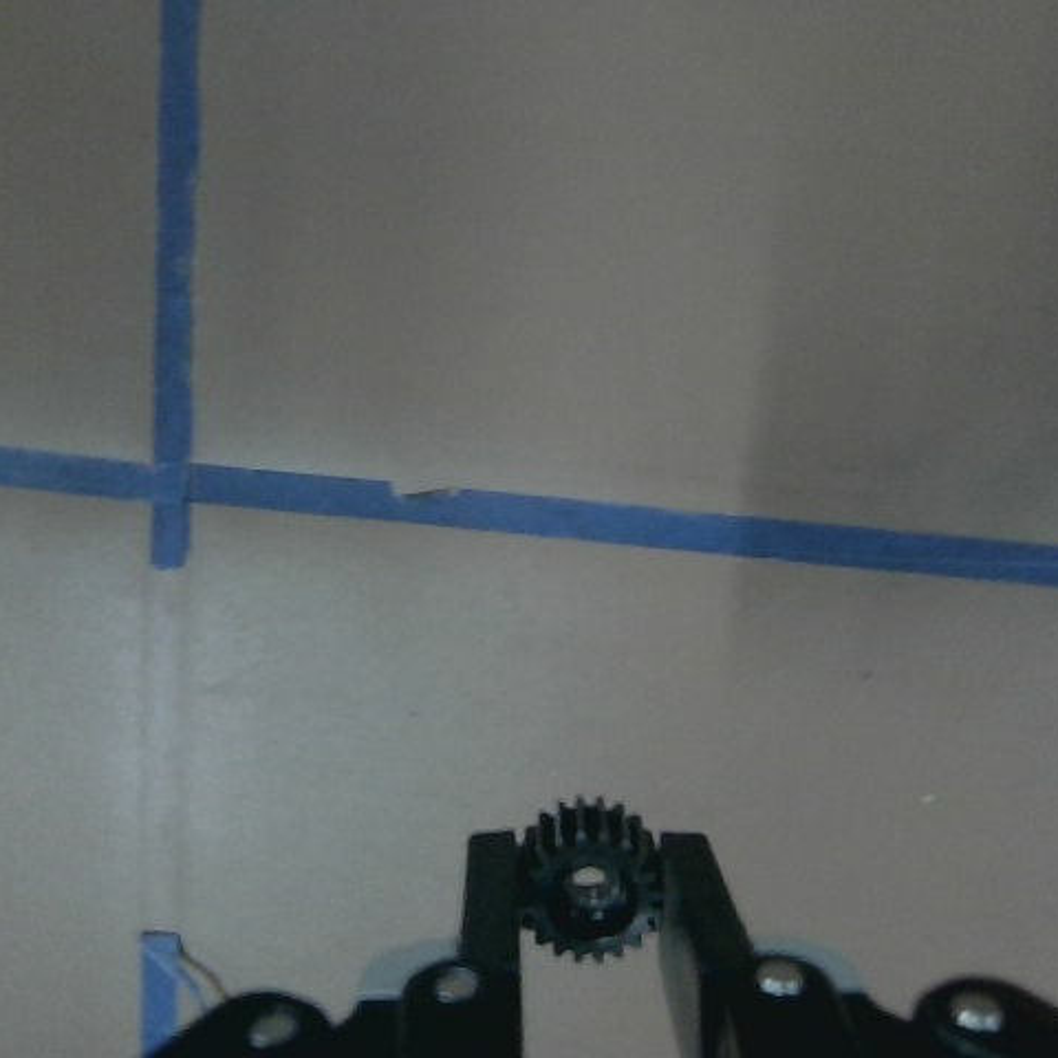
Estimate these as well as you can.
- How far from the camera would you say the small black toothed bearing gear is?
1: 0.079m 2: 0.149m
- 2
- How much jaw opening does the small black toothed bearing gear require?
- 0.020m
